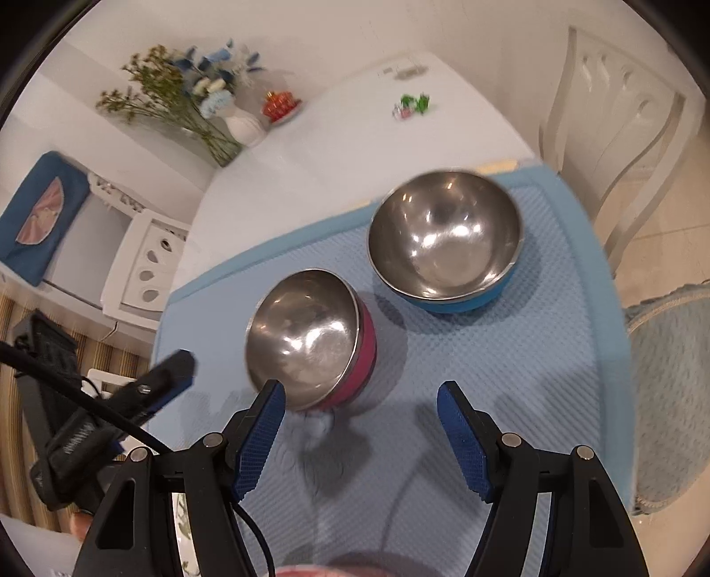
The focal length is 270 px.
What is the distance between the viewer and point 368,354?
201mm

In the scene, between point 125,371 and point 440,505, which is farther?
point 125,371

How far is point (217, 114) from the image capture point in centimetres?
53.7

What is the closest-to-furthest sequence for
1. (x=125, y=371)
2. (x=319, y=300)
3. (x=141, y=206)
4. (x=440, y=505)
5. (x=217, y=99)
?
(x=440, y=505)
(x=319, y=300)
(x=217, y=99)
(x=141, y=206)
(x=125, y=371)

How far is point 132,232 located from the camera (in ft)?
1.88

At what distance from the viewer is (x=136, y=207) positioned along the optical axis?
0.69 meters

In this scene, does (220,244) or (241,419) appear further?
(220,244)

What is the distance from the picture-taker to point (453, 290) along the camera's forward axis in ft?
0.67

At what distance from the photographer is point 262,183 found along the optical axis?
0.51 meters

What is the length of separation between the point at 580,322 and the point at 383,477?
0.20 m

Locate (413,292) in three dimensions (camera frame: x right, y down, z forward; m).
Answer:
(0.042, -0.016, 0.201)

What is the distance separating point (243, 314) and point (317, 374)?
176 mm

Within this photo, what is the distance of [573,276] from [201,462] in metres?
0.26

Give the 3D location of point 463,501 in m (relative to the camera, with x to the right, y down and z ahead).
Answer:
(0.081, 0.143, 0.162)

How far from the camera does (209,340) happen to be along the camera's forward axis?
1.244 feet

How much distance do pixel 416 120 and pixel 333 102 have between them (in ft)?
1.05

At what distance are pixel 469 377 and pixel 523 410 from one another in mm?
52

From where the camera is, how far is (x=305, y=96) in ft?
2.04

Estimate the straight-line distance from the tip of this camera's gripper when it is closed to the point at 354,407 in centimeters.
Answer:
11.6

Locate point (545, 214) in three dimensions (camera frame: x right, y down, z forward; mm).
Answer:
(178, -94, 202)

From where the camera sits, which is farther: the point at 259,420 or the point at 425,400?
the point at 425,400

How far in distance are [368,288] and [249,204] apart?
0.38m

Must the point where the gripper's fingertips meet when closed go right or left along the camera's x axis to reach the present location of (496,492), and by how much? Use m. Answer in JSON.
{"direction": "right", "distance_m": 0.038}

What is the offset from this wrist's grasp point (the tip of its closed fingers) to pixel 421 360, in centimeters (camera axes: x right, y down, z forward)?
(5.2, 0.2, 9.1)

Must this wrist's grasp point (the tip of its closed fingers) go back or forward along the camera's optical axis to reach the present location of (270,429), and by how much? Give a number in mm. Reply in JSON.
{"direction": "back", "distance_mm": 35}

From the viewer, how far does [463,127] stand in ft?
1.01

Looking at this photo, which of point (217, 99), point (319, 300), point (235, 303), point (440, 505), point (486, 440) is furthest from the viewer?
point (217, 99)
